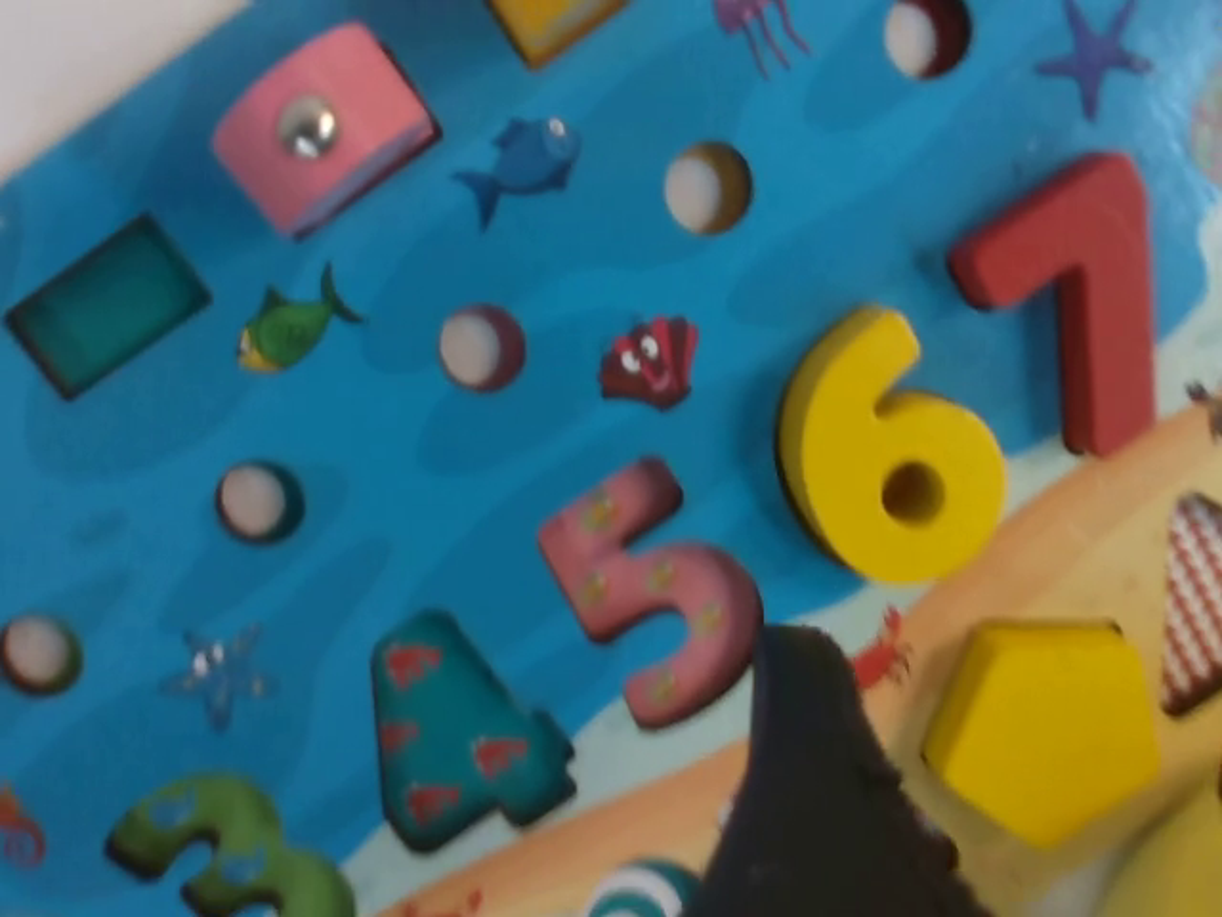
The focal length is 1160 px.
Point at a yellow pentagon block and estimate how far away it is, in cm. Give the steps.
Pixel: (1041, 726)
Edges: (927, 734), (1156, 734)
Size in pixels = 1156 - 927 = 229 px
True size ≈ 3.4 cm
Distance = focal length · true size / size in pixels = 1160 · 3.4 / 229 = 17.2 cm
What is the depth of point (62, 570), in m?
0.165
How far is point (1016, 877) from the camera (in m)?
0.194
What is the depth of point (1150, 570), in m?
0.180
